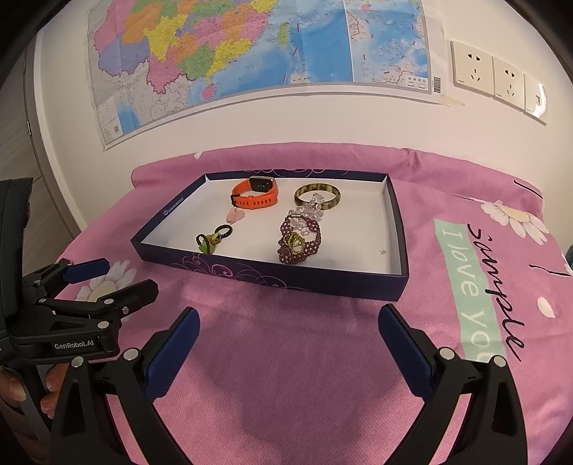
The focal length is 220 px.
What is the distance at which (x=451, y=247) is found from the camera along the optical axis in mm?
191

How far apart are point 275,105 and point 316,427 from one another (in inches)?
17.38

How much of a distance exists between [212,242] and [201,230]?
0.043m

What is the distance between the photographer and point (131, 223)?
0.327m

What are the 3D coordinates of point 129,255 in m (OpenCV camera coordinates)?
(-0.226, 0.011, 0.254)

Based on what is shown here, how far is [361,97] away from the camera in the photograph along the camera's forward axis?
28.7 centimetres

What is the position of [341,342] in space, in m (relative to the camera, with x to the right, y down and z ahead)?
(0.038, 0.068, 0.143)

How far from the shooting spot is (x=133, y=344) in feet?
0.497

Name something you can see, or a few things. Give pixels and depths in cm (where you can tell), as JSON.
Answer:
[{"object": "purple beaded bracelet", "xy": [299, 243]}, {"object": "brown bangle", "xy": [316, 194]}, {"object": "dark blue box lid", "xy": [286, 277], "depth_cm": 17.4}, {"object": "orange watch", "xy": [256, 194]}, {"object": "map", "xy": [250, 53]}]

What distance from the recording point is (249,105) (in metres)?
0.350

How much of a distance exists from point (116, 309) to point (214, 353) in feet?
0.262

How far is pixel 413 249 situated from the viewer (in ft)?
0.658

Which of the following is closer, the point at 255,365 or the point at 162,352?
the point at 162,352

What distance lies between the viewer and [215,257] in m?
0.184

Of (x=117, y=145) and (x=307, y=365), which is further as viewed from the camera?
(x=117, y=145)

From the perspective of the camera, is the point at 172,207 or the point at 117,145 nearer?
the point at 172,207

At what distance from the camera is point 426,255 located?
191 millimetres

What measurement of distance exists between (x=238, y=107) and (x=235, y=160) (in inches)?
4.41
